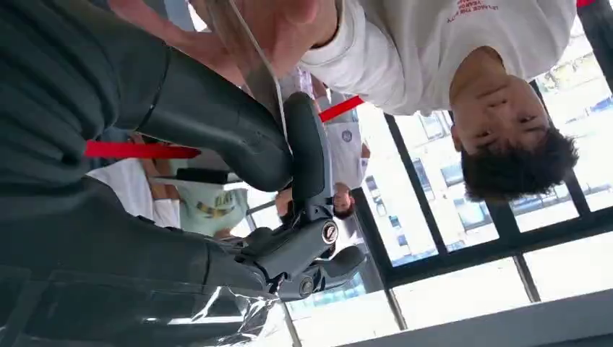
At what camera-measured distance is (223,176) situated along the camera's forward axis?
119.6 cm
